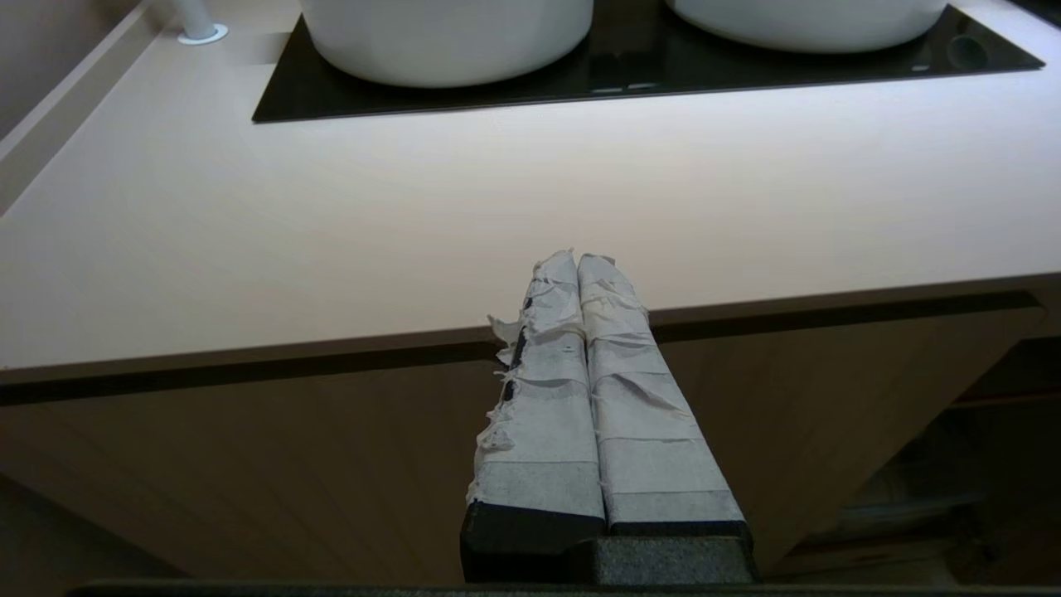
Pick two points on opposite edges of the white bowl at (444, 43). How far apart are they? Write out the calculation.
Physical size ≈ 26.3 cm
Endpoints: (314, 43), (578, 43)
Size in pixels = 578 - 314 = 264 px
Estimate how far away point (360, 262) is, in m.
0.36
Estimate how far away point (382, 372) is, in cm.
33.9
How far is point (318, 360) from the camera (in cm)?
33.7
